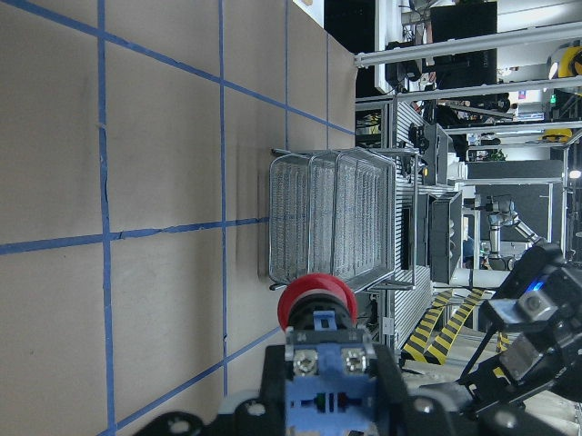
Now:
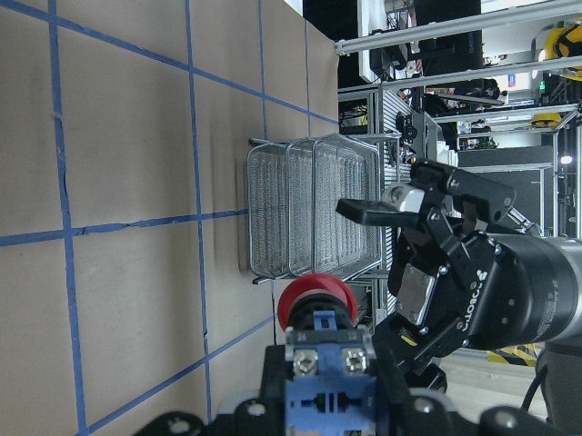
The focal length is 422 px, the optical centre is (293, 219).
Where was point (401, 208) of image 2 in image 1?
moved
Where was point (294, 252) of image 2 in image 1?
[312, 260]
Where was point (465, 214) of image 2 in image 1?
moved
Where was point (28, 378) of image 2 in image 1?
[66, 374]
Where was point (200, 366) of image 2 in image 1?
[219, 368]
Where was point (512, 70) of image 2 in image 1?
[526, 86]
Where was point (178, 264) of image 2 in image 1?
[203, 269]
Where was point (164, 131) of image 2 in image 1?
[195, 140]
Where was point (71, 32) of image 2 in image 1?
[117, 46]
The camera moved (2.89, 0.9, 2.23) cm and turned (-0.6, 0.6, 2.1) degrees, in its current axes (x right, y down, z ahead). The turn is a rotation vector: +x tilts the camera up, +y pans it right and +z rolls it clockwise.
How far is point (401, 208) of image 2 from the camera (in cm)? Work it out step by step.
Same point in image 1: it moved, so can't triangulate
Depth ≈ 20.3 cm
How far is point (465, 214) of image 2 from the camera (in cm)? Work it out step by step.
Same point in image 1: it moved, so can't triangulate
Depth ≈ 23.0 cm
